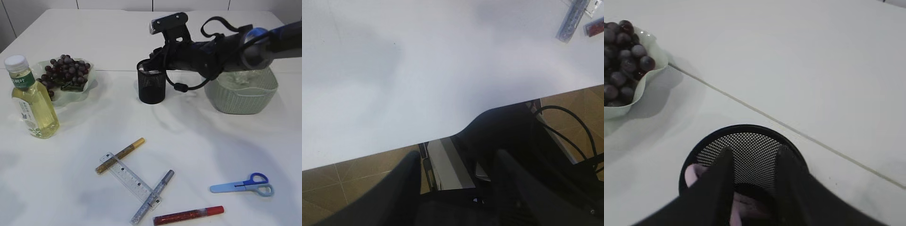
Which way is the pale plate located at 661,59 from the fingertips, left or right, and how far?
12.1 centimetres to the left
How much further along its pointing direction must the tool tip go to reach the level of the pale plate located at 661,59?
Around 21.7 centimetres
